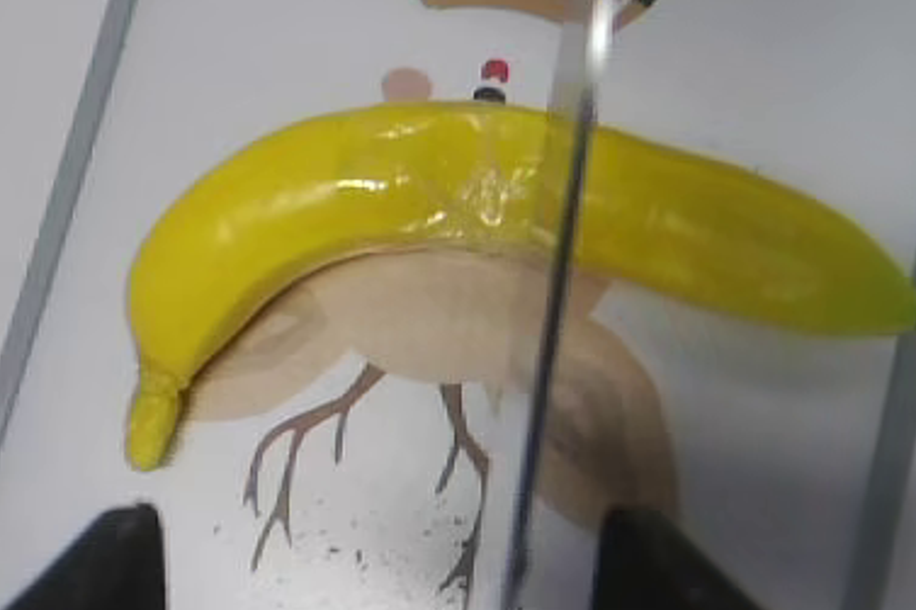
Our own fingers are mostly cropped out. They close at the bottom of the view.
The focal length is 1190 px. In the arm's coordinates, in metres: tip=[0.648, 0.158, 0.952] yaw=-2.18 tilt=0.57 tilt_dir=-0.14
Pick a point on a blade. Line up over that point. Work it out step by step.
Blade: at (584, 42)
Spot straight below the gripper: (565, 518)
Gap right in the image ≈ 0.007 m
Gap up in the image ≈ 0.114 m
Image right, in the arm's axes = (cos(yaw), sin(yaw)) = (cos(-2.18), sin(-2.18)) = (-0.572, -0.820)
Image up, in the arm's axes = (-sin(yaw), cos(yaw)) = (0.820, -0.572)
Move = gap right × image right + gap up × image up = 0.007 × (-0.572, -0.820) + 0.114 × (0.820, -0.572) = (0.089, -0.071) m
Goal = tip + move = (0.648, 0.158) + (0.089, -0.071) = (0.737, 0.087) m
Length of the move = √(0.089² + (-0.071)²) = 0.114 m
Already lined up (within 0.02 m)? 0.114 ≥ 0.02, so no
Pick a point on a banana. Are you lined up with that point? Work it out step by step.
Banana: at (389, 176)
Spot straight below the gripper: (565, 518)
Gap right in the image ≈ -0.035 m
Gap up in the image ≈ 0.078 m
Image right, in the arm's axes = (cos(yaw), sin(yaw)) = (cos(-2.18), sin(-2.18)) = (-0.572, -0.820)
Image up, in the arm's axes = (-sin(yaw), cos(yaw)) = (0.820, -0.572)
Move = gap right × image right + gap up × image up = -0.035 × (-0.572, -0.820) + 0.078 × (0.820, -0.572) = (0.084, -0.016) m
Goal = tip + move = (0.648, 0.158) + (0.084, -0.016) = (0.732, 0.142) m
Length of the move = √(0.084² + (-0.016)²) = 0.086 m
Lined up (within 0.02 m)? 0.086 ≥ 0.02, so no
